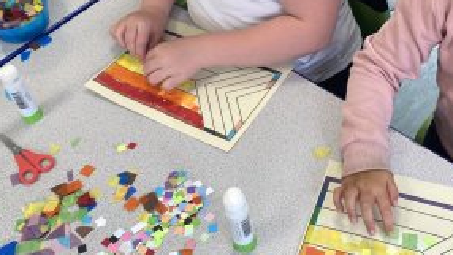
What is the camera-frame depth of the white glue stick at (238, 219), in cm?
75.4
